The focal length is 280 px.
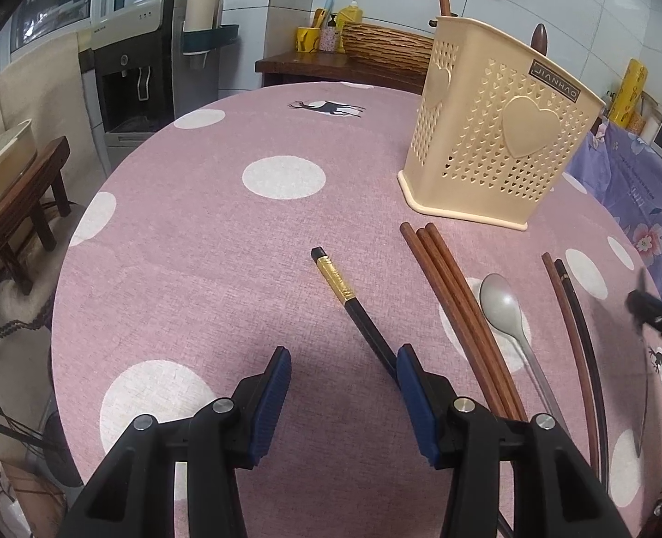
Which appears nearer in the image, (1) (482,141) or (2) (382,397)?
(2) (382,397)

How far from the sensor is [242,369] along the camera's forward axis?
12.2 cm

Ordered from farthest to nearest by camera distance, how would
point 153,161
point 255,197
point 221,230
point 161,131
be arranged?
point 161,131 > point 153,161 > point 255,197 > point 221,230

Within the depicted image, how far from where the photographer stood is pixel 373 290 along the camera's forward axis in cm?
16.1

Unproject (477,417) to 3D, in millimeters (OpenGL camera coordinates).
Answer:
(41, -42, -64)

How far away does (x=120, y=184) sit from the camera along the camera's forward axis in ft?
0.671

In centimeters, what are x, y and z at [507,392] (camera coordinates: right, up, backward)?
(9.5, -6.7, -12.1)

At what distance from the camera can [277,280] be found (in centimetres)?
15.8

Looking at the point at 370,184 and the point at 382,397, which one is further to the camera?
the point at 370,184

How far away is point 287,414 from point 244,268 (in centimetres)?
8.6

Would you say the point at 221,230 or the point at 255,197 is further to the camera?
the point at 255,197

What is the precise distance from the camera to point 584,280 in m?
0.198

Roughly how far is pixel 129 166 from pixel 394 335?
293mm

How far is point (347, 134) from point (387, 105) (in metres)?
0.176

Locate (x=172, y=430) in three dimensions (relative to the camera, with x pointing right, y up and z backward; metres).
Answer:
(-0.047, -0.046, -0.063)

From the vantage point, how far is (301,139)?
27.8 centimetres

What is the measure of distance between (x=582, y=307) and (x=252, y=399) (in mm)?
264

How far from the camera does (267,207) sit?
198 millimetres

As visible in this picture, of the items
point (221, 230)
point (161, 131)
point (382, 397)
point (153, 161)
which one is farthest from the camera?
point (161, 131)

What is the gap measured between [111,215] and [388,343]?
0.747 feet

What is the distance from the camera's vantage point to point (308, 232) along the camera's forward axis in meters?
0.186

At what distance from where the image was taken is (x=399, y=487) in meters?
0.093

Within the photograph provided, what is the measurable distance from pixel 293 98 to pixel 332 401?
0.413 m
